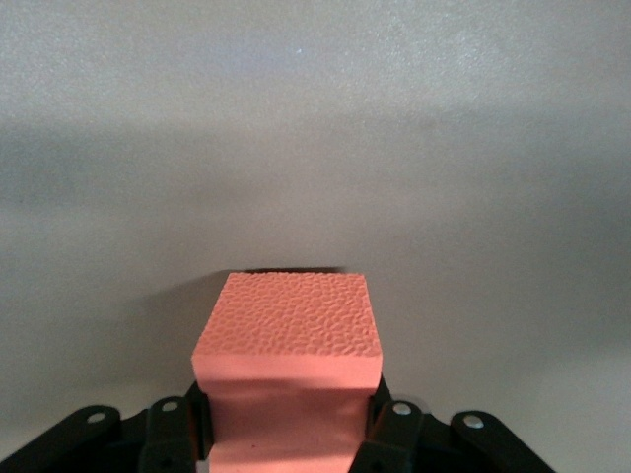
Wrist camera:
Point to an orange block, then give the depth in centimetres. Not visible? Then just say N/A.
<288, 329>, 12.9 cm

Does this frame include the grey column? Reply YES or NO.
NO

